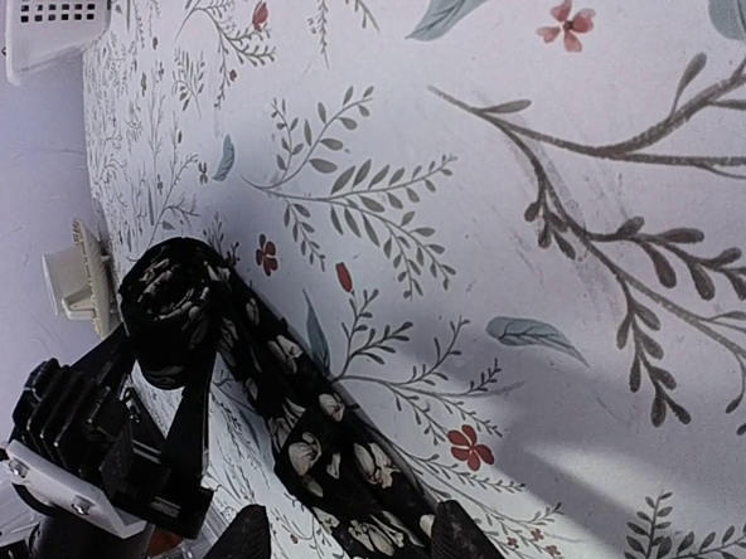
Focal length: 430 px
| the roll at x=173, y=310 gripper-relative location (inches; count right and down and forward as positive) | -3, 0, 4 |
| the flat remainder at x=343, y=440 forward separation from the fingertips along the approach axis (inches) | 2 |
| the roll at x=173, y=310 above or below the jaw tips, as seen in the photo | above |
